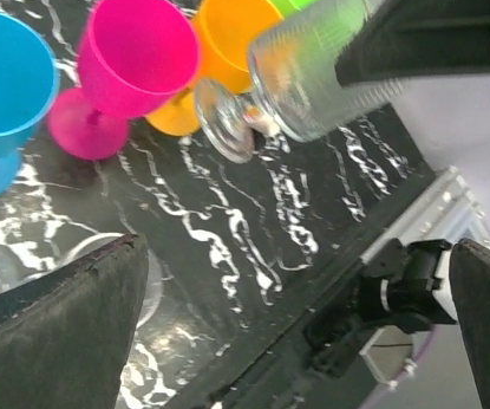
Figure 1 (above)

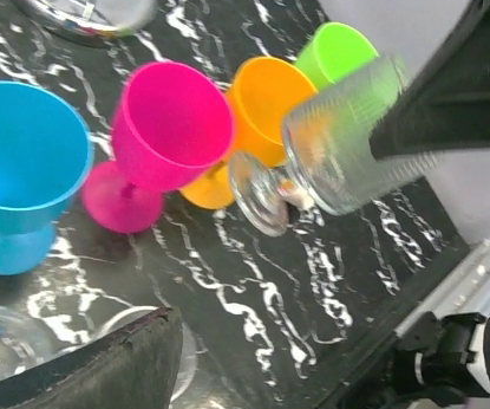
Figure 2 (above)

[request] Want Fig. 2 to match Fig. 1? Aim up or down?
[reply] down
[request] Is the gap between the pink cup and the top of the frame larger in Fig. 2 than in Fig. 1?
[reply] yes
